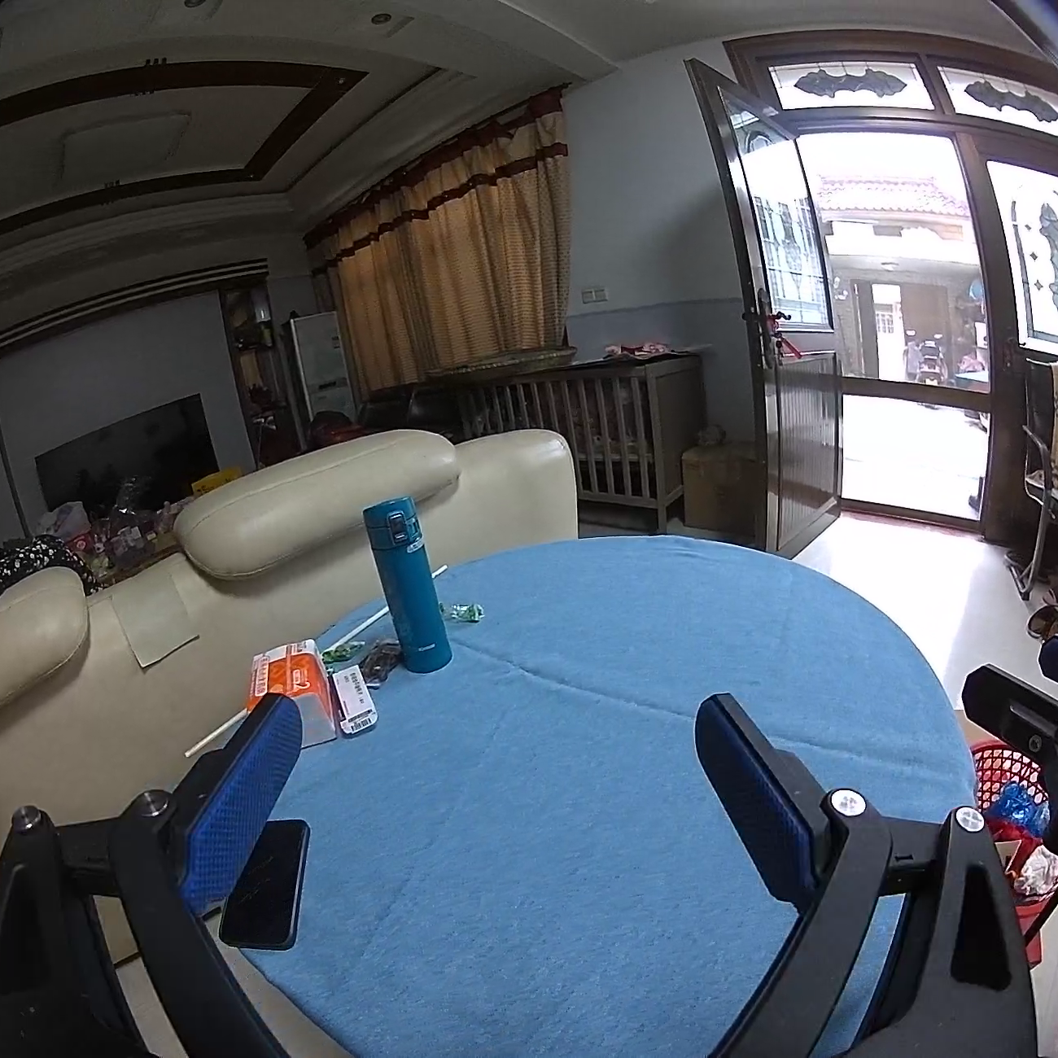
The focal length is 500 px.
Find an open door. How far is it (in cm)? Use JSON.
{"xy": [894, 325], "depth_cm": 177.4}
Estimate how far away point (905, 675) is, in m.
0.423
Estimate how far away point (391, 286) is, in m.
3.641
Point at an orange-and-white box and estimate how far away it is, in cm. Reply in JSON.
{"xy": [288, 679], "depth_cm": 52.0}
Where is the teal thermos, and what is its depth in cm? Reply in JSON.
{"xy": [407, 598], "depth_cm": 59.5}
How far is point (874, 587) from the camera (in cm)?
159.0
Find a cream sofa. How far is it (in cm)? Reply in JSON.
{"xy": [251, 554], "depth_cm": 67.7}
